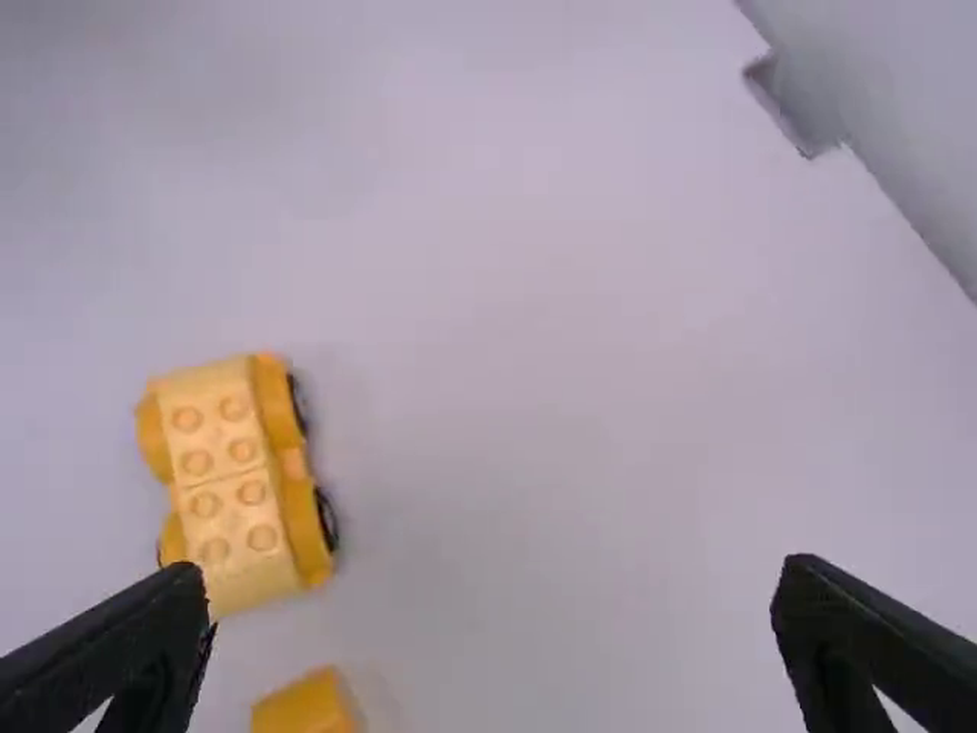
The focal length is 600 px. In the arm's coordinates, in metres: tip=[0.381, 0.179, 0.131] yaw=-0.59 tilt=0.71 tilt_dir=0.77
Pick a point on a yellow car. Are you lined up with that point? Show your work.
Yellow car: pixel (222, 423)
Going straight down, the gripper lands at: (425, 548)
Gap right in the picture ≈ -0.077 m
Gap up in the picture ≈ 0.046 m
Picture right, in the arm's axes = (cos(yaw), sin(yaw)) = (cos(-0.59), sin(-0.59)) = (0.831, -0.556)
Picture up, in the arm's axes = (-sin(yaw), cos(yaw)) = (0.556, 0.831)
Move = gap right × picture right + gap up × picture up = -0.077 × (0.831, -0.556) + 0.046 × (0.556, 0.831) = (-0.038, 0.081) m
New position = tip + move = (0.381, 0.179) + (-0.038, 0.081) = (0.343, 0.260) m
Distance to move = √((-0.038)² + 0.081²) = 0.089 m
Lined up (within 0.02 m)? 0.089 ≥ 0.02, so no
